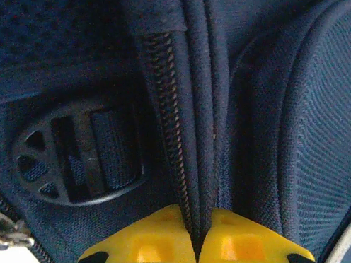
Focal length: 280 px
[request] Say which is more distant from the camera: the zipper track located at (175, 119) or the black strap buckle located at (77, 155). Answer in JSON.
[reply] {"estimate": "black strap buckle"}
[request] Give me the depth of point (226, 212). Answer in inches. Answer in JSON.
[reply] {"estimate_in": 3.3}
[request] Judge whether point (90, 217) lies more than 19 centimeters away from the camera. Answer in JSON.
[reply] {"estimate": false}
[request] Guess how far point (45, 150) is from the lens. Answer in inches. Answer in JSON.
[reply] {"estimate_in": 3.4}
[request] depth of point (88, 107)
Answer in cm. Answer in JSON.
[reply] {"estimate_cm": 8.5}
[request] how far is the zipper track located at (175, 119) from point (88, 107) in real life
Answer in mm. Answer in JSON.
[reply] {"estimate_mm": 31}
